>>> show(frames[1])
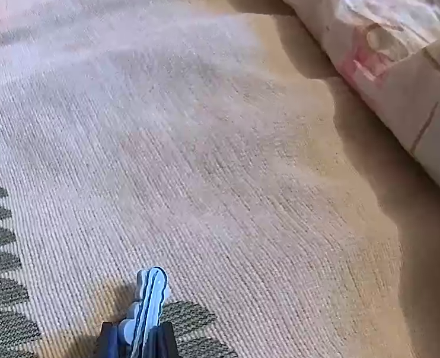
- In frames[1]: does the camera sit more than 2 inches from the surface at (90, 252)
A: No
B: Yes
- B
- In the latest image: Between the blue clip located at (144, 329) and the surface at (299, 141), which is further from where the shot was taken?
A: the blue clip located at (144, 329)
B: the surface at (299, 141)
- B
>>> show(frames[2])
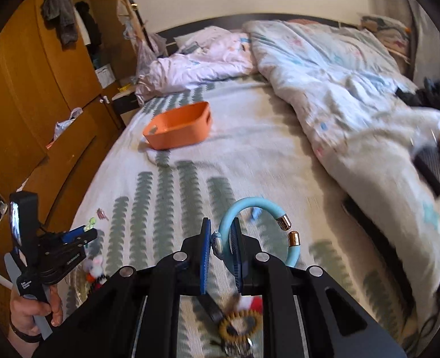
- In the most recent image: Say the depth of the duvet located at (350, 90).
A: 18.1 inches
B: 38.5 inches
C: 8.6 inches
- A
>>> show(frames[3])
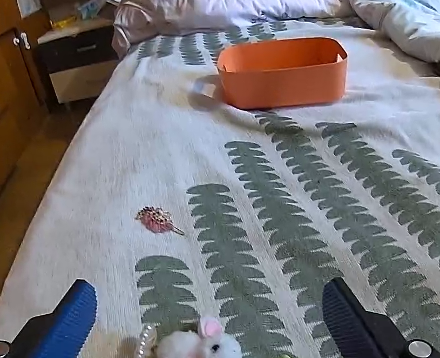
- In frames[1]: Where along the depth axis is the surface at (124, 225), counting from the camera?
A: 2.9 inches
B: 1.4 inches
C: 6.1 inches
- C
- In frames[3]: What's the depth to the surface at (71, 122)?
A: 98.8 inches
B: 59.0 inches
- B
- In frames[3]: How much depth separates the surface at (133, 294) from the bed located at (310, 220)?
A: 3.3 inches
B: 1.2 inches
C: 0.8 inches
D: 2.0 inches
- D
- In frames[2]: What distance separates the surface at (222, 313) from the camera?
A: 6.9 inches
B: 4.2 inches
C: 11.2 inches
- A
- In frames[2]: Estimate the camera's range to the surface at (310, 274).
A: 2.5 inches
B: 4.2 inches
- A
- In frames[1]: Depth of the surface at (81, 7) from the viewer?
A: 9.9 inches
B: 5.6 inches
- A
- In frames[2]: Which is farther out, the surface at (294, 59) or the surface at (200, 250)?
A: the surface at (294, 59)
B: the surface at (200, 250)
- A
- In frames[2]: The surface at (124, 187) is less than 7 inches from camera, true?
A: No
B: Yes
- A
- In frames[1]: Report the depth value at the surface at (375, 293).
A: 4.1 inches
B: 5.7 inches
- B
